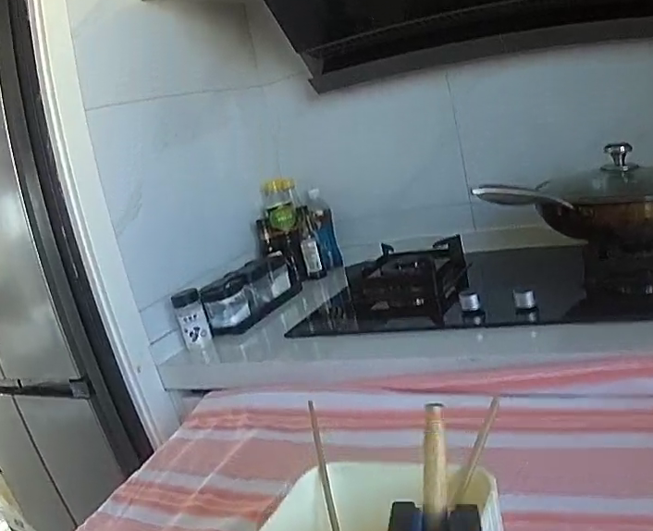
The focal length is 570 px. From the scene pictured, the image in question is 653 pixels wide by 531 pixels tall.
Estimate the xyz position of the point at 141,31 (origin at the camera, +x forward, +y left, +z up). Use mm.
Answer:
(1082, 398, 496)

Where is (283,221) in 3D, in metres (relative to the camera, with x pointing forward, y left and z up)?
(1.348, 0.103, 0.105)

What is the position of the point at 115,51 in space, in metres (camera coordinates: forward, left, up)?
(1.020, 0.428, 0.432)

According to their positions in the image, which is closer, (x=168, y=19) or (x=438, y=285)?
(x=438, y=285)

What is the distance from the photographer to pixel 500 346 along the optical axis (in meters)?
0.74

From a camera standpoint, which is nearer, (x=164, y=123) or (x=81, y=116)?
(x=81, y=116)

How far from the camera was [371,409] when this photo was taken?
75.7 cm

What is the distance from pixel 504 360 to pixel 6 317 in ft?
3.69

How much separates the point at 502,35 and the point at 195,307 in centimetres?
79.8

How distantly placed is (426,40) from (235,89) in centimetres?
48.2

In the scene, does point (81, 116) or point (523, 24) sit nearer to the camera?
point (81, 116)

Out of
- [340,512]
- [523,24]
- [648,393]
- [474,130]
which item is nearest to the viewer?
[340,512]

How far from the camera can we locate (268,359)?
929 mm

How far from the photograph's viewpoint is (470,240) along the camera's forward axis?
4.180 ft

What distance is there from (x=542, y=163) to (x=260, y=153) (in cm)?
68.1

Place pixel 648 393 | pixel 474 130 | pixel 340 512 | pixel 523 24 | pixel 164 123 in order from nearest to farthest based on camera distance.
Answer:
pixel 340 512, pixel 648 393, pixel 523 24, pixel 164 123, pixel 474 130

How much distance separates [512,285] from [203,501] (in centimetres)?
62.2

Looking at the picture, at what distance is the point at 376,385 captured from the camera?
30.99 inches

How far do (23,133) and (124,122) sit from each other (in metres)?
0.20

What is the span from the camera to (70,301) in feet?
3.30

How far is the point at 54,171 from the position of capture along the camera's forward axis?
932mm

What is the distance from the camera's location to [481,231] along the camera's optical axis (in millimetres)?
1277

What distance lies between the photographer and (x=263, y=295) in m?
1.21
